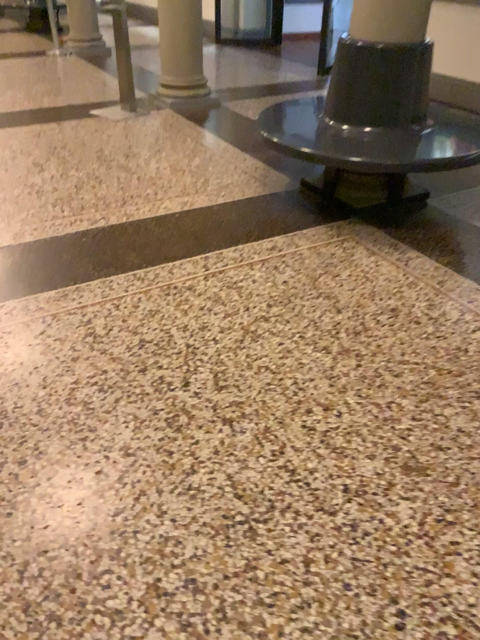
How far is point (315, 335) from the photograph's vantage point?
2.08 m

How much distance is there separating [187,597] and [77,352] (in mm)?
1011

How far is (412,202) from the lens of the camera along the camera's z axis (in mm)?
3102

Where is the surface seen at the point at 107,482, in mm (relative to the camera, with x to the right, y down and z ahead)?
(-370, 476, 1499)

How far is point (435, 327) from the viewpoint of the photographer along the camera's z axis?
213 cm

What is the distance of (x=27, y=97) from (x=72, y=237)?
2881 mm

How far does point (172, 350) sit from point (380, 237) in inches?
53.9

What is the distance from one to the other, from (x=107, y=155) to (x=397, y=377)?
9.08 feet

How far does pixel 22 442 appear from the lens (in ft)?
5.29

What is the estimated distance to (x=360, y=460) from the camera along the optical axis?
1580 mm

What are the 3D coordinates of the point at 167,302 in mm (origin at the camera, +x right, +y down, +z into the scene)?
(-302, -45, 2254)

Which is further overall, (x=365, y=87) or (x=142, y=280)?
(x=365, y=87)

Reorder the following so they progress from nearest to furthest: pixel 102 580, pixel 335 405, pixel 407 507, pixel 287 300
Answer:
pixel 102 580
pixel 407 507
pixel 335 405
pixel 287 300

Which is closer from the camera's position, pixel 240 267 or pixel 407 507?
pixel 407 507

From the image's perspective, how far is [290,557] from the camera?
4.35 feet

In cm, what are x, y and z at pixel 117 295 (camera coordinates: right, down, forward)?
(-52, -8, 230)

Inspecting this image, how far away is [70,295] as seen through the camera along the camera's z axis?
7.52 ft

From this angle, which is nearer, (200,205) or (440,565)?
(440,565)

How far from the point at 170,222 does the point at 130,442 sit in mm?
1528

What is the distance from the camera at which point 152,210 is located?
118 inches

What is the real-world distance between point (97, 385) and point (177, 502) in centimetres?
56

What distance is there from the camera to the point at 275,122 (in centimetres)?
295

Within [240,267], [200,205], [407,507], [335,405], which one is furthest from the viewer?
[200,205]
